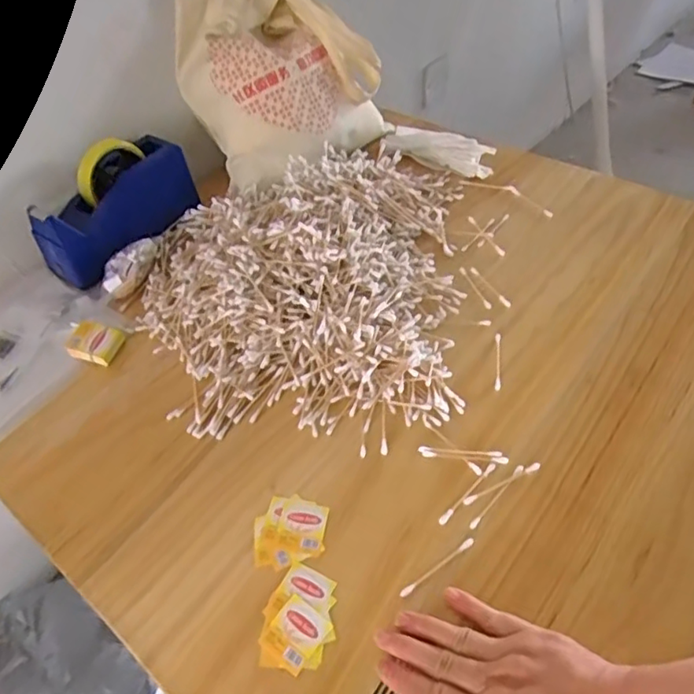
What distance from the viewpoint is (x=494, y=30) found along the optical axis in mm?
1458

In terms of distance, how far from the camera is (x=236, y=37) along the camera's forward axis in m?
0.72

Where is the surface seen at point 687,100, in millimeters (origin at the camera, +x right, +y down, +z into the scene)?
(1059, -767, 1821)

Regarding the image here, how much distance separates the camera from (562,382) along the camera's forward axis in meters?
0.57

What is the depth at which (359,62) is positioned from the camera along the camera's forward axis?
31.49 inches

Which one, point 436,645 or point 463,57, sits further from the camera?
point 463,57

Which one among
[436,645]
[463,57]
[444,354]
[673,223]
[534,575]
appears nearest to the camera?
[436,645]

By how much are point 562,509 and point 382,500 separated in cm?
15.0

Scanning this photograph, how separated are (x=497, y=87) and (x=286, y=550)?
5.058 ft

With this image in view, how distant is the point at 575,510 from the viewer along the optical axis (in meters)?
0.48

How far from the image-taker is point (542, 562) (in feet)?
1.50

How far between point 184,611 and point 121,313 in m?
0.36

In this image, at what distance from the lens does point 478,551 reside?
1.518 ft

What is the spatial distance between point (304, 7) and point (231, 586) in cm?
68.3

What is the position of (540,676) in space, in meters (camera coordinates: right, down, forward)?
(0.121, 0.206, 0.367)

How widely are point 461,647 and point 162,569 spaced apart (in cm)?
24.4

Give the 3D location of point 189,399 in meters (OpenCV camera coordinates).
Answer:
(-0.158, 0.052, 0.585)

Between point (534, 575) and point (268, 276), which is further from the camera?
point (268, 276)

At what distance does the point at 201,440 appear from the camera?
0.55m

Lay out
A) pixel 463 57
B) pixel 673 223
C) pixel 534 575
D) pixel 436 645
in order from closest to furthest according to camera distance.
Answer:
pixel 436 645
pixel 534 575
pixel 673 223
pixel 463 57

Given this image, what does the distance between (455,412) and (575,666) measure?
23.4 centimetres

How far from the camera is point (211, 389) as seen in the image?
1.924 ft

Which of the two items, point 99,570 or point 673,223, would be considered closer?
point 99,570
